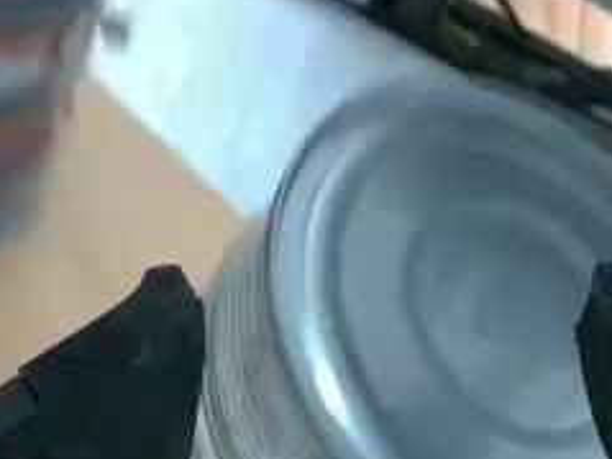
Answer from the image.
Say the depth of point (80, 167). The picture puts point (80, 167) at a depth of 327 millimetres.
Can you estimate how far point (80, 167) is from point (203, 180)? Point (80, 167) lies at a distance from point (203, 180) of about 51 millimetres.
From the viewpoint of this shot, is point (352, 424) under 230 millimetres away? yes
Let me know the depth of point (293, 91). The range from the camera to point (293, 91) is 589 millimetres.
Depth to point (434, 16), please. The depth of point (434, 16) is 646 millimetres.
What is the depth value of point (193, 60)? In this image, the depth of point (193, 60) is roughly 564 millimetres.
